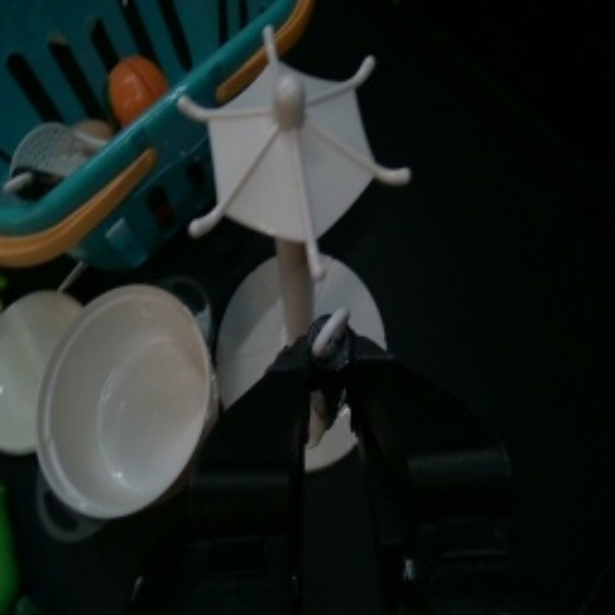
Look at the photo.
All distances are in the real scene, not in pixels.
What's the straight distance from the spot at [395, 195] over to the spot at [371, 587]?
Around 23.7 centimetres
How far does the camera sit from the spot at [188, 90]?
Around 23.1 centimetres
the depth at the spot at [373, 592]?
Around 24.9 centimetres
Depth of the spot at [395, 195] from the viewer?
Around 34.1 centimetres
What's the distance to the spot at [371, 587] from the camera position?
Around 25.0 centimetres
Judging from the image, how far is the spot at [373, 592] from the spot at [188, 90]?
Around 27.0 centimetres
